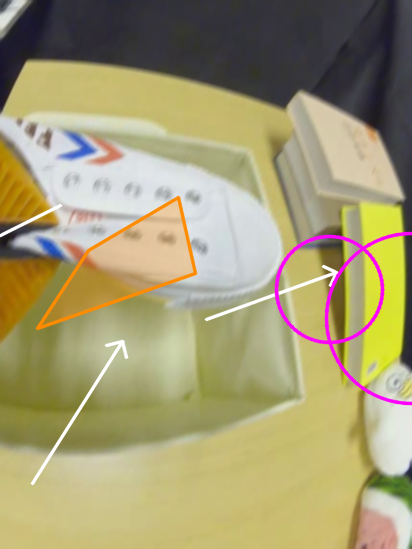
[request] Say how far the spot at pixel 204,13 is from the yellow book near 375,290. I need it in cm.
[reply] Approximately 75.0 cm
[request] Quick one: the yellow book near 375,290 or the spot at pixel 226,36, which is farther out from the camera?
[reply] The spot at pixel 226,36
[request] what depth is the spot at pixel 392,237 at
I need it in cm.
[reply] Approximately 40.3 cm
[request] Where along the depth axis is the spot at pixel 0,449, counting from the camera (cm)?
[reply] Approximately 19.9 cm
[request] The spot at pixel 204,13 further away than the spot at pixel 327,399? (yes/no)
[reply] Yes
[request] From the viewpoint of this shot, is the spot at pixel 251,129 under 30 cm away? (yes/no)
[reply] No
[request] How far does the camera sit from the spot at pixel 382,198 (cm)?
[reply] Approximately 42.1 cm
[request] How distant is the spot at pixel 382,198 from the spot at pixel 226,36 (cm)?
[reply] Approximately 60.2 cm
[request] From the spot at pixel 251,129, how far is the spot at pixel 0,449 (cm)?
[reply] Approximately 63.0 cm
